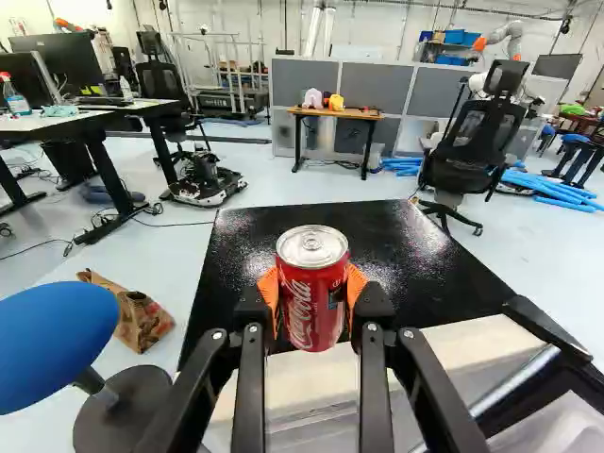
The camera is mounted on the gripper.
Along the optical axis, point x=462, y=218 is offset behind the red can seen at x=311, y=302 by 1.76 m.
Between the red can seen at x=311, y=302 and point x=350, y=80, the distance is 3.13 m.
The estimated distance from point x=352, y=194 to point x=185, y=110 is 1.99 m.
